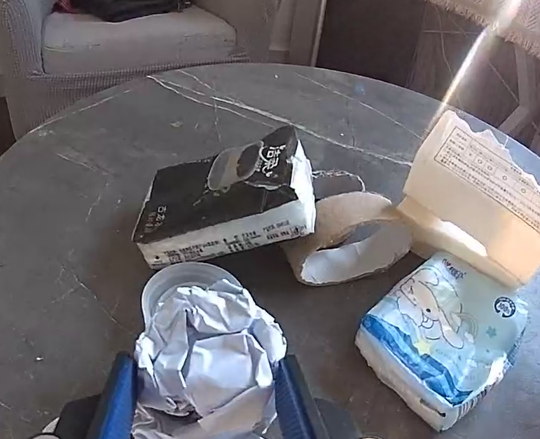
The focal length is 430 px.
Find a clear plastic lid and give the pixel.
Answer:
[180, 278]

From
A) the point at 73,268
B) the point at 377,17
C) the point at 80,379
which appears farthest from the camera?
the point at 377,17

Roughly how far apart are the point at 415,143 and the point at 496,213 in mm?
161

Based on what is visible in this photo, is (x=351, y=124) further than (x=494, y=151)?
Yes

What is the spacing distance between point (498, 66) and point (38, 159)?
1.530 metres

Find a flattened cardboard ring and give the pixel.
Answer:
(349,241)

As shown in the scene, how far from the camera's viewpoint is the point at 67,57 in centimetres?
85.5

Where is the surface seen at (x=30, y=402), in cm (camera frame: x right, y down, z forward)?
(-8.4, 6.5, 12.5)

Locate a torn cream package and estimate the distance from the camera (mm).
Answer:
[482, 205], 174 mm

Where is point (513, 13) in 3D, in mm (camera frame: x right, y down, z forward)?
(565, -467, 779)

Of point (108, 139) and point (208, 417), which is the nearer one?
point (208, 417)

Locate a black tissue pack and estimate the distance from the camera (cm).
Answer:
(223, 205), 16.6 cm

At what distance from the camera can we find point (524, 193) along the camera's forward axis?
0.545ft

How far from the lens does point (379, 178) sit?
0.885 feet

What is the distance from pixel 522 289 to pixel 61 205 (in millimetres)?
258

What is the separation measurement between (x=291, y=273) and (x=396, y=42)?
1.641 m

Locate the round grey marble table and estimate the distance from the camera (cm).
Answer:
(40, 241), 18.4 cm

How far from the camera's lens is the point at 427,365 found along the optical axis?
14.8 cm

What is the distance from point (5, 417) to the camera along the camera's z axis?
11.8 cm

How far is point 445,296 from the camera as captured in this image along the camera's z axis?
0.181 meters

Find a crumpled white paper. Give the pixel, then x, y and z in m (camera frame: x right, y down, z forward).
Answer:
[209,353], at (-0.015, 0.035, 0.109)

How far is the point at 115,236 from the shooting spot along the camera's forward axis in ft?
0.641

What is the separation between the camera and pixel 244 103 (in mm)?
322
